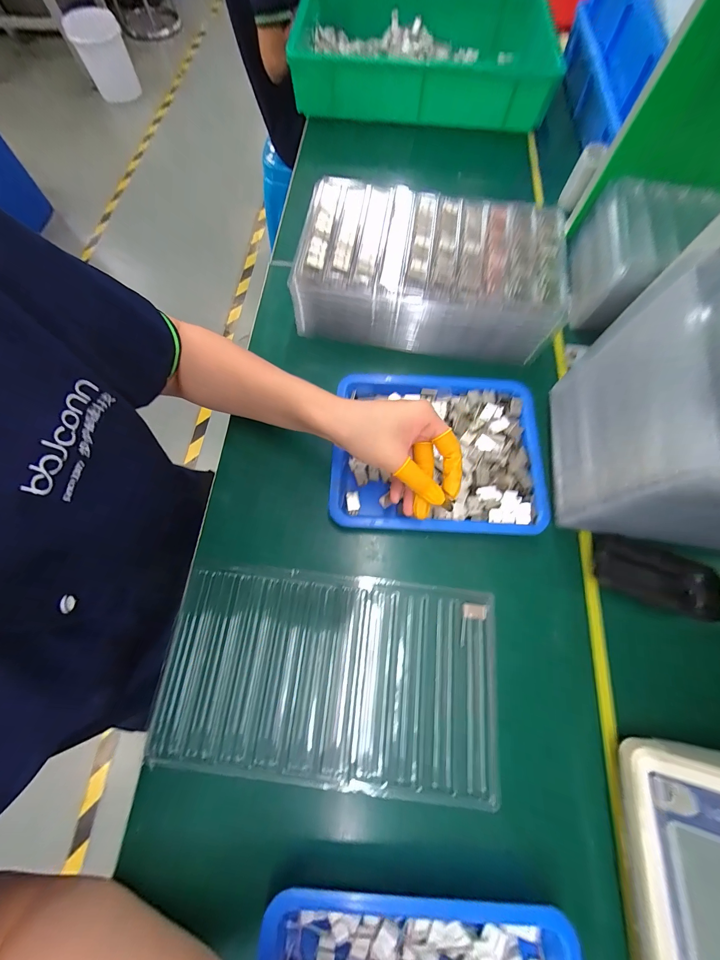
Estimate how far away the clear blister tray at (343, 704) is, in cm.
28.9
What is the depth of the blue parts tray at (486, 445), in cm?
34.9
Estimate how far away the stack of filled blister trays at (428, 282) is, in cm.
39.3
